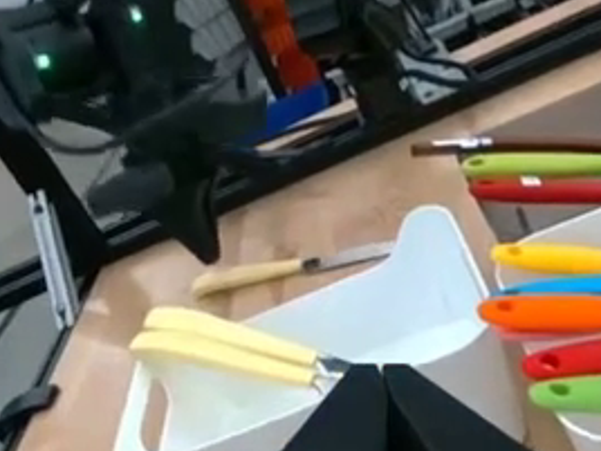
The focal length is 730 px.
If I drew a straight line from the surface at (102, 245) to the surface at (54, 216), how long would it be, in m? approx. 0.064 m
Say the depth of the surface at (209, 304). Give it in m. approx. 0.625 m
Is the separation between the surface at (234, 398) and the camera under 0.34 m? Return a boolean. false
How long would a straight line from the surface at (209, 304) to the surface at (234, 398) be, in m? approx. 0.185 m
